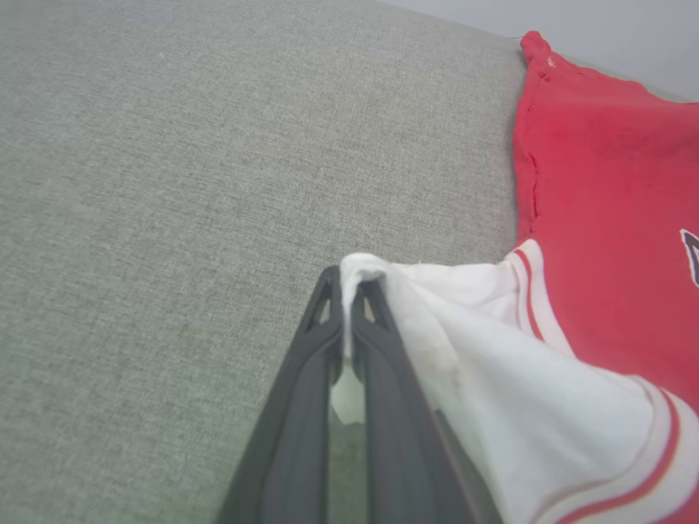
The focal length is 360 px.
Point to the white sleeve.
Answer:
[478, 342]

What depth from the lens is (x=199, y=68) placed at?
0.687 ft

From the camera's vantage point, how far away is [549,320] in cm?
14.3

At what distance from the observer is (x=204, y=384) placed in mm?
122

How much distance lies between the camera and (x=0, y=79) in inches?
7.35

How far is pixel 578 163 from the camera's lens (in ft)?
0.669

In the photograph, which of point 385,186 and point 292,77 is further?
point 292,77

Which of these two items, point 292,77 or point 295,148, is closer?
point 295,148

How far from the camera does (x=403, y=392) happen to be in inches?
2.60

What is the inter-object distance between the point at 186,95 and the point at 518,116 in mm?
197

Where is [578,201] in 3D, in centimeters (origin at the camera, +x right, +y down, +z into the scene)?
(12.3, -3.3, 18.6)

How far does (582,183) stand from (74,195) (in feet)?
0.835

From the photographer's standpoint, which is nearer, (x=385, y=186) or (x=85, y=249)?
(x=85, y=249)

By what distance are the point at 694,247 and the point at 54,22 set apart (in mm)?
420

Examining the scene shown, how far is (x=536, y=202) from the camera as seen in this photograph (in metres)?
0.178

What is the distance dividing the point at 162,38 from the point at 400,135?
0.558 ft

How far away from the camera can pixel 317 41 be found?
0.249 meters

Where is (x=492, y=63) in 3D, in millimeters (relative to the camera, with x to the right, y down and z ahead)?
(115, -160, 275)
